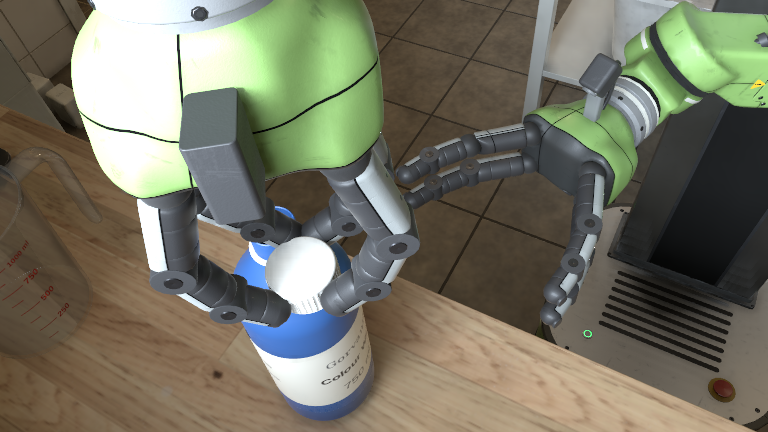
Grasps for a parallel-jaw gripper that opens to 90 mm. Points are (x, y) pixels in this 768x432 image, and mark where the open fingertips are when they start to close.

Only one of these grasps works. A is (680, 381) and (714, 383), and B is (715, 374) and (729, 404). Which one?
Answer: B

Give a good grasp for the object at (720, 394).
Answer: [[708, 378], [735, 401]]

